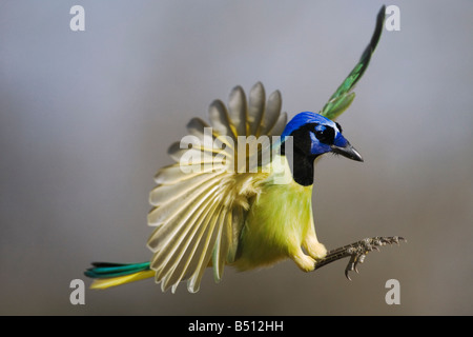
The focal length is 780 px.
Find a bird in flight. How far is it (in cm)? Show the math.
Position in the image: (243, 190)
Edges: (95, 288), (382, 28)
Size in pixels = sqrt((382 - 95)^2 + (288 - 28)^2) = 387 px
Real size: about 23.0 cm
Depth = focal length * real size / size in pixels = 780 * 23.0 / 387 = 46.4 cm
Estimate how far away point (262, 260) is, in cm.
50.0
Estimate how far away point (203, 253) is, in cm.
47.2
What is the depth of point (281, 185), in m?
0.482
